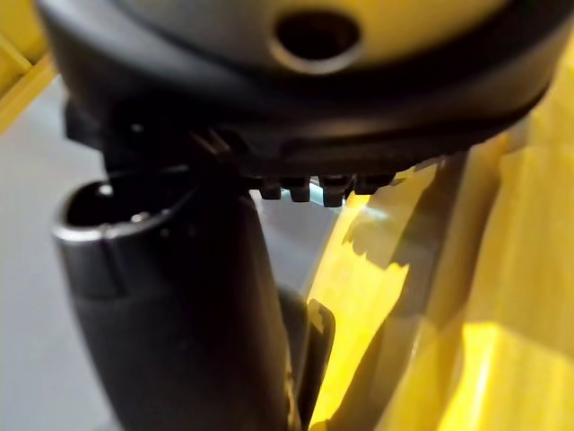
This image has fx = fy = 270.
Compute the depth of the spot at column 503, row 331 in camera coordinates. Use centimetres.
8.6 centimetres
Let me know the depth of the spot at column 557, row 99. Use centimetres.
7.8 centimetres
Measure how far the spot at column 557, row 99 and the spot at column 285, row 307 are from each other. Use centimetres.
10.6 centimetres
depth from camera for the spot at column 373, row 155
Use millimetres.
64 millimetres
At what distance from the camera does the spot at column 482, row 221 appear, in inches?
3.1 inches
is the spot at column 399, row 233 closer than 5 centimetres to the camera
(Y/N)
N
